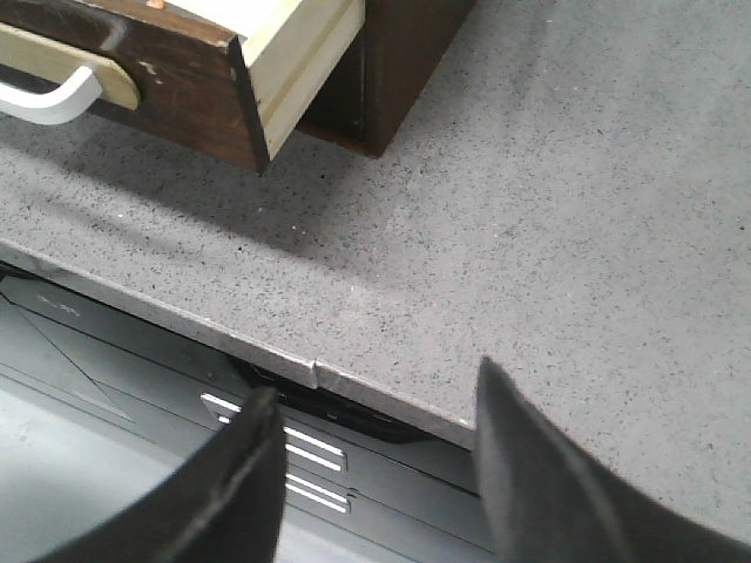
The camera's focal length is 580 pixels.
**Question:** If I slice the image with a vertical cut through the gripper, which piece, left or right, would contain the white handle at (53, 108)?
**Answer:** left

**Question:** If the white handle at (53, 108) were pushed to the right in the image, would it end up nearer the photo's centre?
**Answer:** yes

